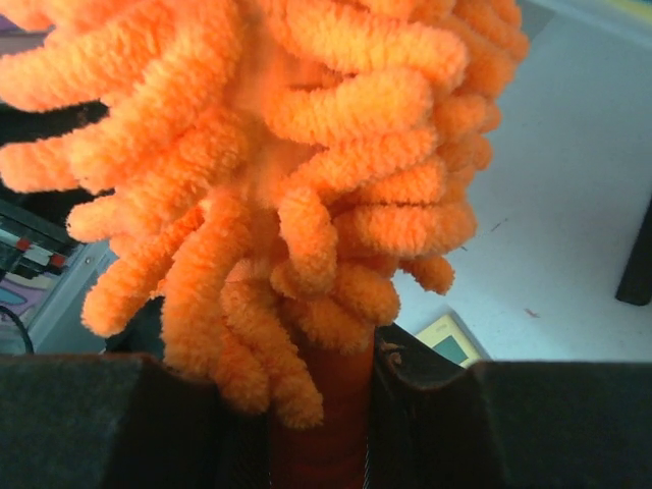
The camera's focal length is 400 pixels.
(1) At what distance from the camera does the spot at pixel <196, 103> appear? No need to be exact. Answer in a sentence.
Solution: The distance from the camera to the spot at pixel <196, 103> comes out to 60 millimetres.
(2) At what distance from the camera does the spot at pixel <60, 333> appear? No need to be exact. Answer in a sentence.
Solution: The distance from the camera to the spot at pixel <60, 333> comes out to 560 millimetres.
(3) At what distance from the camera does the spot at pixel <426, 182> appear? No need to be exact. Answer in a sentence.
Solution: The distance from the camera to the spot at pixel <426, 182> comes out to 67 millimetres.
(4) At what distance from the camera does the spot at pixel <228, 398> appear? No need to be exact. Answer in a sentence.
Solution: The distance from the camera to the spot at pixel <228, 398> comes out to 60 millimetres.
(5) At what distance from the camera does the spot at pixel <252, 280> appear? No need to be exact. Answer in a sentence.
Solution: The distance from the camera to the spot at pixel <252, 280> comes out to 73 millimetres.
